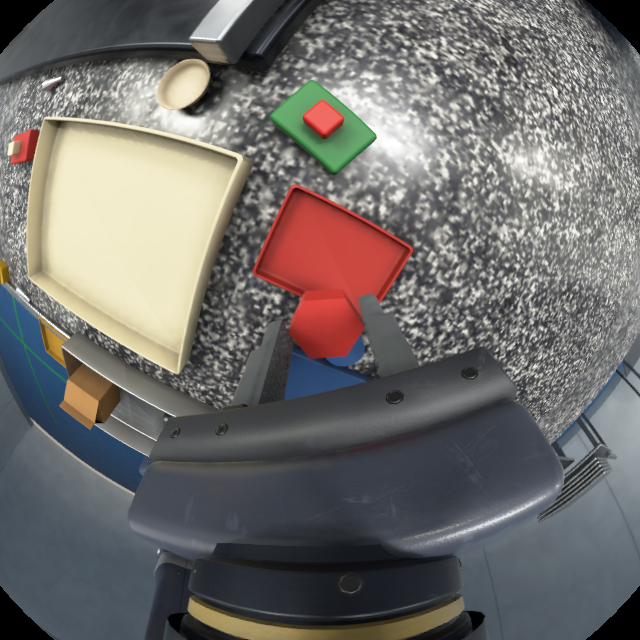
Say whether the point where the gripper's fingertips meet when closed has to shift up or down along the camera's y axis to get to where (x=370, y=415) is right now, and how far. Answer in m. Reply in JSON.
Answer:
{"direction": "down", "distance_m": 0.022}

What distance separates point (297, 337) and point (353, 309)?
0.04 meters

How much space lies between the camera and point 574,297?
0.23 m

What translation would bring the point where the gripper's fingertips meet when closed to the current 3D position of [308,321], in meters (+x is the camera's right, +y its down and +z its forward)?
(-0.010, 0.000, -0.003)

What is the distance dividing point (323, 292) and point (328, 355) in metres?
0.04

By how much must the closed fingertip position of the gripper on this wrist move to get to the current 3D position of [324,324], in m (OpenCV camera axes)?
(0.000, 0.002, -0.002)

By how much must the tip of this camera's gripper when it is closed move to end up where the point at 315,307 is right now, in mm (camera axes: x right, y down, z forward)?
(-5, -8, -7)

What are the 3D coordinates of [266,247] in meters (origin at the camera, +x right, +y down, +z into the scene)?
(-0.048, -0.064, 0.213)

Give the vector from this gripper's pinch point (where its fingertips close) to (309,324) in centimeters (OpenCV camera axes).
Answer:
(-0.9, 0.2, -0.2)

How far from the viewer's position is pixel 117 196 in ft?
0.61

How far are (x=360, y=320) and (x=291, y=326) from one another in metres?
0.04

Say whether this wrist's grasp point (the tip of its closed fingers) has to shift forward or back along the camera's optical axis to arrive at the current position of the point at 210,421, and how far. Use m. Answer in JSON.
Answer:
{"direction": "back", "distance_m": 0.085}

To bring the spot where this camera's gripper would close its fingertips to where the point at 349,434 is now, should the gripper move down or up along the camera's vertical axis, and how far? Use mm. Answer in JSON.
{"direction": "down", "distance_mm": 25}

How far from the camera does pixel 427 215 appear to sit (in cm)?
20.4

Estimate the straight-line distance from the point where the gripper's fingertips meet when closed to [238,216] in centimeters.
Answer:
13.3

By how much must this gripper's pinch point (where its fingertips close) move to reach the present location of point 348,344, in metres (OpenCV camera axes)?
(0.016, 0.015, 0.005)

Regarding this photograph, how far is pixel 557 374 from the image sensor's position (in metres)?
0.30

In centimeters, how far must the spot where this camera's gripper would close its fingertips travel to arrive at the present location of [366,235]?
10.3

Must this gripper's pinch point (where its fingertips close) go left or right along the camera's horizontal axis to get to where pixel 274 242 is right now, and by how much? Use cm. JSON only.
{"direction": "left", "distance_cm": 4.4}

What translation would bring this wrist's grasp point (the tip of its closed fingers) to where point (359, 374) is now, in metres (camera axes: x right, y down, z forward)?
(0.043, 0.062, 0.128)
